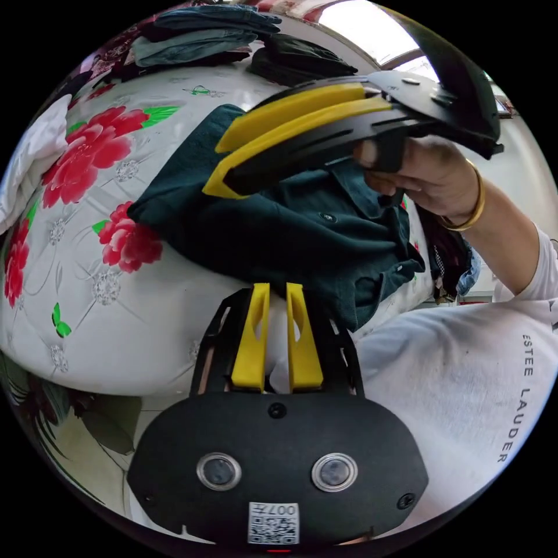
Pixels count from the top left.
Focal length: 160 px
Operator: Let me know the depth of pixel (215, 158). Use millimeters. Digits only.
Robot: 189
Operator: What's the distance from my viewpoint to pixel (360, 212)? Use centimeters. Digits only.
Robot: 34.7
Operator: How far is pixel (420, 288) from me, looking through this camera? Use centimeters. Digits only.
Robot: 60.6
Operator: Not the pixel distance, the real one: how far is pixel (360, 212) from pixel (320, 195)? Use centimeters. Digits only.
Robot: 12.4
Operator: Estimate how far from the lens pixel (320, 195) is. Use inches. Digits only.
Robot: 11.6
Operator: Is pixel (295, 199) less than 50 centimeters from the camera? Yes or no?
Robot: Yes
